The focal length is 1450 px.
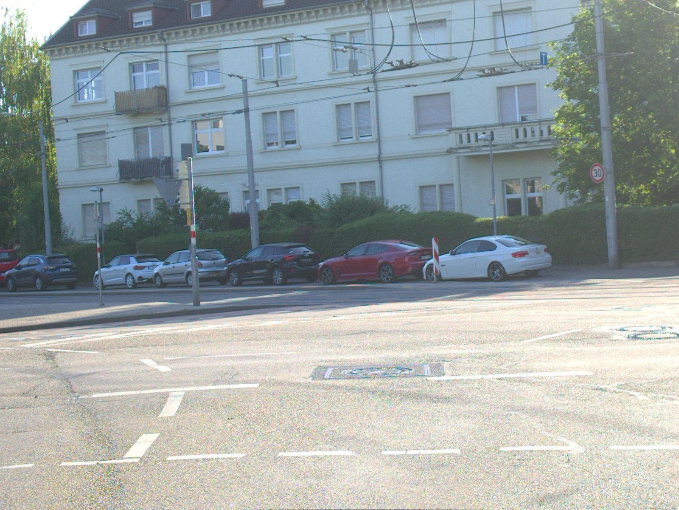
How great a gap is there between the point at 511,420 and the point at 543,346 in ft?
18.2

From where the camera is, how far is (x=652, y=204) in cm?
4939

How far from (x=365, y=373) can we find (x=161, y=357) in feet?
11.3

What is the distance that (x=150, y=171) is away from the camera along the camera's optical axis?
78.4m

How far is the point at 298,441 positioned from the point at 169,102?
6866 cm

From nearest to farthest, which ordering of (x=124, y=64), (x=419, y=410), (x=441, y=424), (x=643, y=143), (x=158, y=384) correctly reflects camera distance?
(x=441, y=424) < (x=419, y=410) < (x=158, y=384) < (x=643, y=143) < (x=124, y=64)

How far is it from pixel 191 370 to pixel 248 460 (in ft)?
18.8

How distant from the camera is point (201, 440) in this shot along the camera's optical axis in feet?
33.5

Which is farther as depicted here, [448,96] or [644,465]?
[448,96]

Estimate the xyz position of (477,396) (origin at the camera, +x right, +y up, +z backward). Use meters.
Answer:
(1.16, -1.18, -12.20)

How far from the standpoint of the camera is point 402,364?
48.9ft

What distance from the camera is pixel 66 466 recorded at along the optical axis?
957 centimetres

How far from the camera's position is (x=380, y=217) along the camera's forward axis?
178ft

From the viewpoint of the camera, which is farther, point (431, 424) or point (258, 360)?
point (258, 360)

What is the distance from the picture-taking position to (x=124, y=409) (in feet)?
40.2

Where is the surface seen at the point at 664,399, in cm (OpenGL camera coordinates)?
(263, -116, -1171)

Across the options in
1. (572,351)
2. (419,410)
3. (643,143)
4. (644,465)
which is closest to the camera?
(644,465)

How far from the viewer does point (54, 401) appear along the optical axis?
13.1m

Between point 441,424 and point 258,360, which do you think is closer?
point 441,424

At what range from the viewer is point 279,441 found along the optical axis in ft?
33.0

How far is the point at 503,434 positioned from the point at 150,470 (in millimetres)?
2531

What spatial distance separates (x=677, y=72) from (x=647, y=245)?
257 inches

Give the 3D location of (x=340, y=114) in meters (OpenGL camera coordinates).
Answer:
(0.03, 7.04, -73.18)
